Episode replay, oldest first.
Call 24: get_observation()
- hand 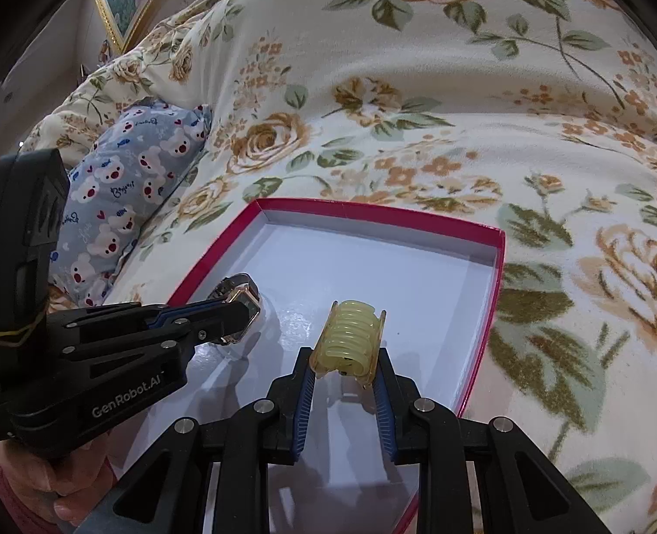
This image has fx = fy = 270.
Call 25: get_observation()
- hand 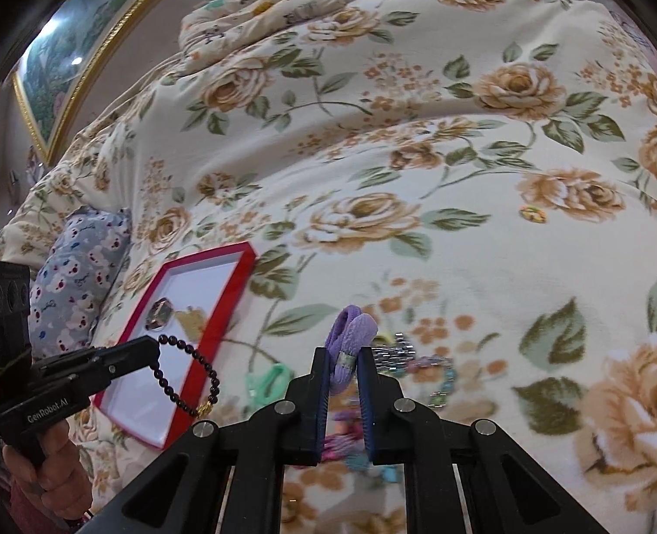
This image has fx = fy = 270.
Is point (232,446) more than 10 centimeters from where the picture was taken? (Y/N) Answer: N
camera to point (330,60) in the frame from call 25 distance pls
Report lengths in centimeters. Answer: 41.4
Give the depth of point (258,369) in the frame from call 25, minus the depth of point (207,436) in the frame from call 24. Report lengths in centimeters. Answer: 16.5
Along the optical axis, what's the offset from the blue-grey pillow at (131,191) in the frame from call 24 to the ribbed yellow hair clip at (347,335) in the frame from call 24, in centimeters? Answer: -33.6
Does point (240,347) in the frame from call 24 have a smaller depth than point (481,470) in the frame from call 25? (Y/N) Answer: N
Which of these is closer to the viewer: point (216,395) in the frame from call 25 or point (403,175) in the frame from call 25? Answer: point (216,395) in the frame from call 25
